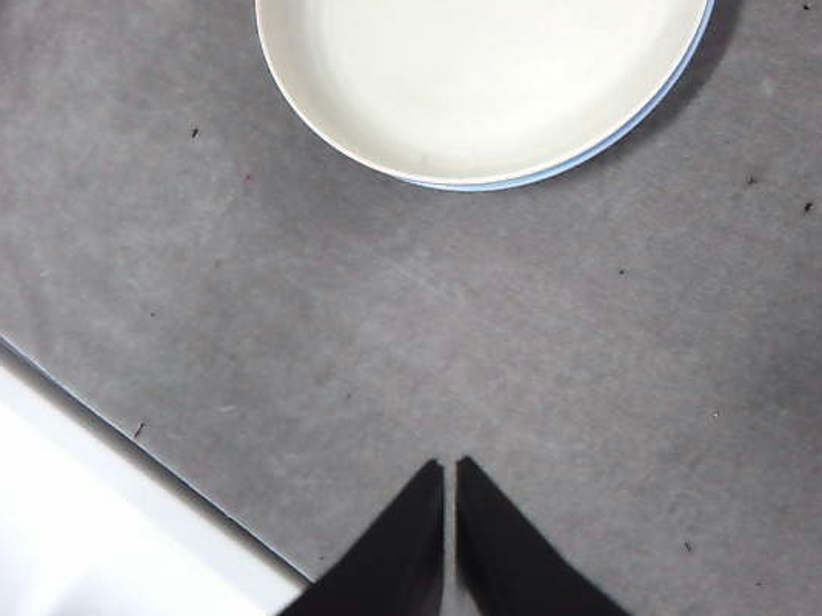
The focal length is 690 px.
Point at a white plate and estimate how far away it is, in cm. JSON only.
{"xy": [490, 56], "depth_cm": 33.0}
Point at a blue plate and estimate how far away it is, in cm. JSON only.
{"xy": [558, 63], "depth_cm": 31.9}
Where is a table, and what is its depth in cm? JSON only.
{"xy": [681, 379], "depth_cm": 29.2}
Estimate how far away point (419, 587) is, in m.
0.089
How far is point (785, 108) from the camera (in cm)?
29.6
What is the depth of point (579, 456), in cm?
29.9
